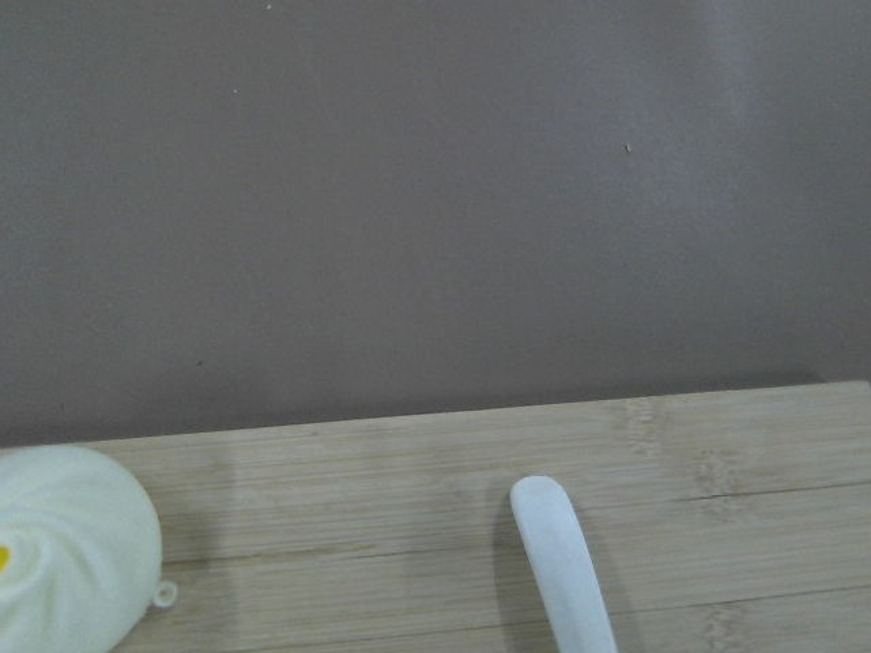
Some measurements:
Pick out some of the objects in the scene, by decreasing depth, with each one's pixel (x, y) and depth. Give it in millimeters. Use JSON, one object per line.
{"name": "bamboo cutting board", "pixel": [736, 520], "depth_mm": 201}
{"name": "white plastic handle", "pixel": [555, 547], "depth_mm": 186}

